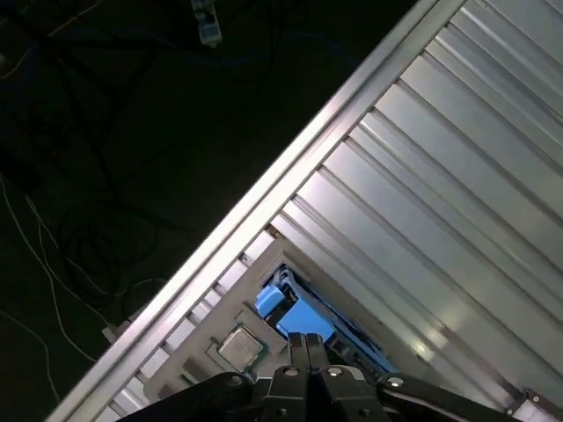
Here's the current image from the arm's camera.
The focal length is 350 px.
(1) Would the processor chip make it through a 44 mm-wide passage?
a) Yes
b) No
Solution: a) Yes
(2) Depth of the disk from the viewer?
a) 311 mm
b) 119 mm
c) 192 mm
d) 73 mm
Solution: c) 192 mm
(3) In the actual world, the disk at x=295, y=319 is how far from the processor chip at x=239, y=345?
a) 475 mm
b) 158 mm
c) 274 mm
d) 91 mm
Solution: b) 158 mm
